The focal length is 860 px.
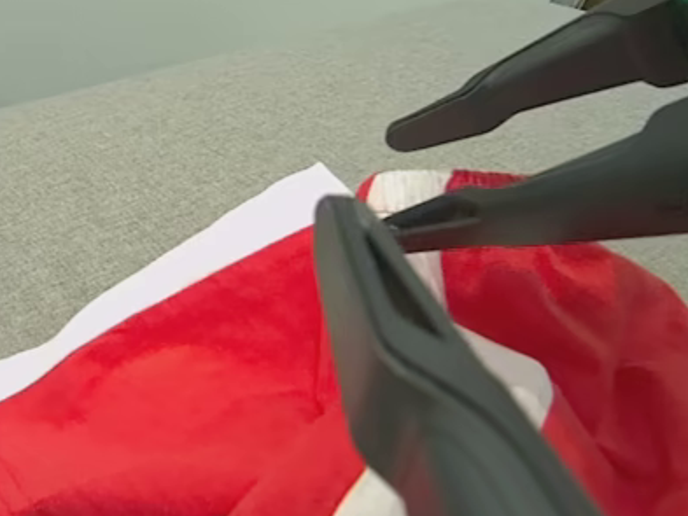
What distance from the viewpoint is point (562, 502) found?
79 millimetres

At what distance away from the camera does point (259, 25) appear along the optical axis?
869 mm

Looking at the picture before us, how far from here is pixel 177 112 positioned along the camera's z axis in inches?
16.47

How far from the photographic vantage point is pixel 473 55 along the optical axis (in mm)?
528

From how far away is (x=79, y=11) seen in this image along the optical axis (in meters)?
0.722

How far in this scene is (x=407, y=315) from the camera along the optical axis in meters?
0.097

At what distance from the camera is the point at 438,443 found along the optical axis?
83mm
